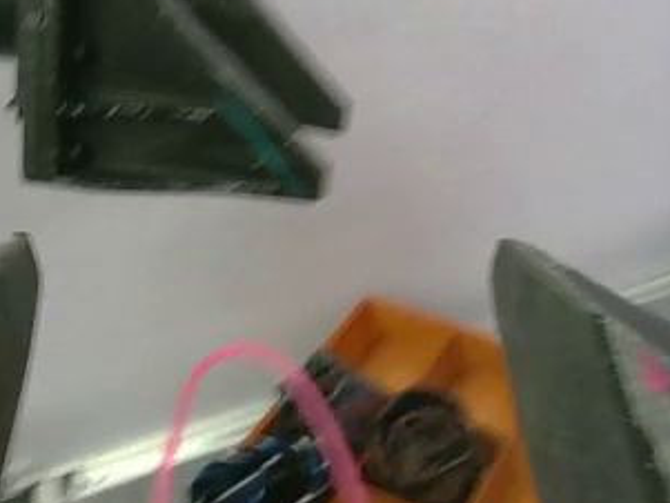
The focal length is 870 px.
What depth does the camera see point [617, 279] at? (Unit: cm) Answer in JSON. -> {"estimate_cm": 86.4}
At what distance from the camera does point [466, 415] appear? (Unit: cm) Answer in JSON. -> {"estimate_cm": 63.6}
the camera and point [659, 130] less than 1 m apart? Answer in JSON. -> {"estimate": true}
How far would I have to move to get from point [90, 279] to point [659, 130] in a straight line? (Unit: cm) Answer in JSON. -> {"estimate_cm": 51.4}
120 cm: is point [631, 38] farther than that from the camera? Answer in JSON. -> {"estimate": false}
